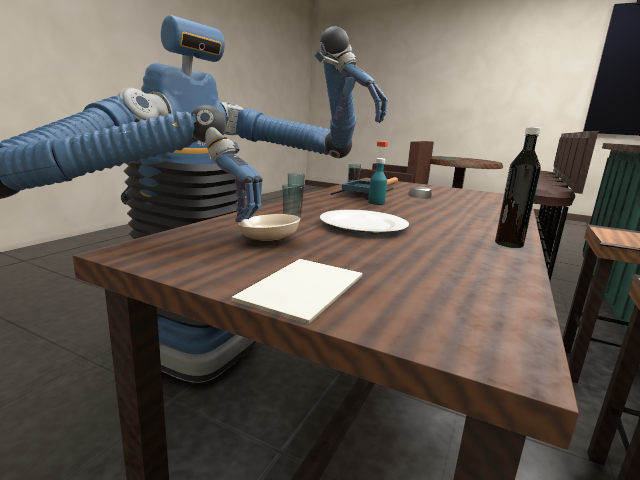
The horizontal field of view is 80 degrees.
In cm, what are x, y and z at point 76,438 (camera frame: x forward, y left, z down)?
(128.4, 82.1, 66.9)

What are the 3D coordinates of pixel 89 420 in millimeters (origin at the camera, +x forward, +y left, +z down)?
(1362, 824, 646)

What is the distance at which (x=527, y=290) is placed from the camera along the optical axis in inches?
28.24

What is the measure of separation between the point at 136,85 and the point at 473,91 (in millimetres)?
4403

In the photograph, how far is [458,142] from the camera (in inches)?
224.70

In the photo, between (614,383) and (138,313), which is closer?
(138,313)

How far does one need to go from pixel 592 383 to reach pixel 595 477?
605mm

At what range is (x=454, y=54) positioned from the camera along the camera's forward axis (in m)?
5.461

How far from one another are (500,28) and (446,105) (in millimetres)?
1146

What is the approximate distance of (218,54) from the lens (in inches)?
56.14

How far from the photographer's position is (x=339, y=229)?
3.498ft

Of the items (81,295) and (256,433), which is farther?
(81,295)

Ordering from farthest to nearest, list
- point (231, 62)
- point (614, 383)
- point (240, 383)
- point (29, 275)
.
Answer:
1. point (231, 62)
2. point (29, 275)
3. point (240, 383)
4. point (614, 383)

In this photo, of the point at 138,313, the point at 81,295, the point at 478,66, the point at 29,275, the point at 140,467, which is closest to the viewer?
the point at 138,313

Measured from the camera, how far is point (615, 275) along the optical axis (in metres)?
2.588

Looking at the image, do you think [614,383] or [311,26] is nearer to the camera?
[614,383]

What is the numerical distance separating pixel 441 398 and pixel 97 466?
121.9cm

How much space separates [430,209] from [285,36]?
17.137 ft

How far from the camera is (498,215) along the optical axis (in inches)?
54.35

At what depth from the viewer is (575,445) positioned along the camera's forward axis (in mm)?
1379

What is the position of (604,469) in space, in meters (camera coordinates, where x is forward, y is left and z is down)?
(1.285, -0.960, 0.774)

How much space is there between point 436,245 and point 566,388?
1.809ft

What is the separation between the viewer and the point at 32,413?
4.523ft
